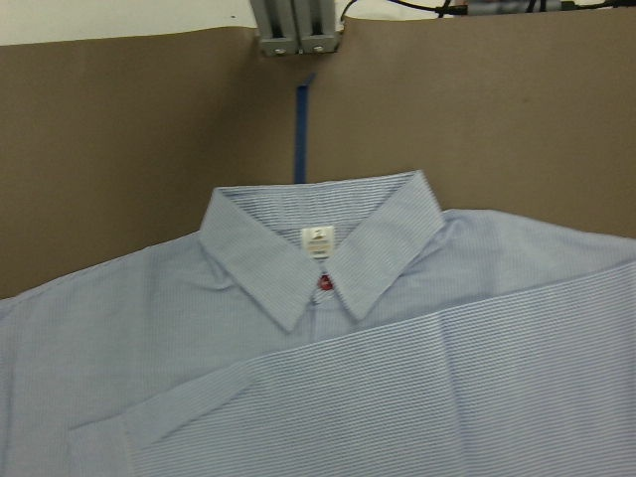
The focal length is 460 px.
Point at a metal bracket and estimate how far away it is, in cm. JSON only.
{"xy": [294, 27], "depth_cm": 36.3}
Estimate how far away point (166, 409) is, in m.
0.350
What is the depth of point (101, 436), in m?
0.351
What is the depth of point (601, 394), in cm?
33.0
